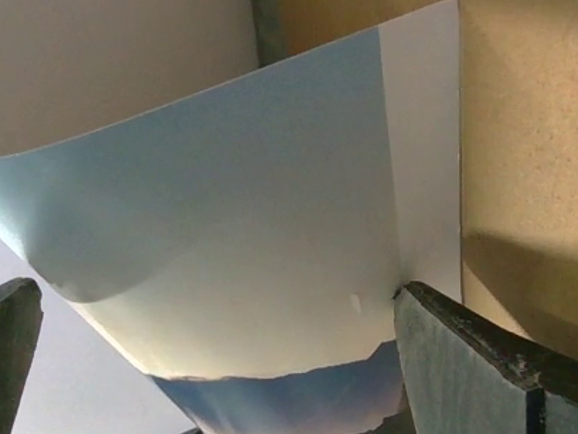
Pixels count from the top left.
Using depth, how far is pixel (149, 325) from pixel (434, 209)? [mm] 72
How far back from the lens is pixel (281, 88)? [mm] 106
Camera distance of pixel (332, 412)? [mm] 170
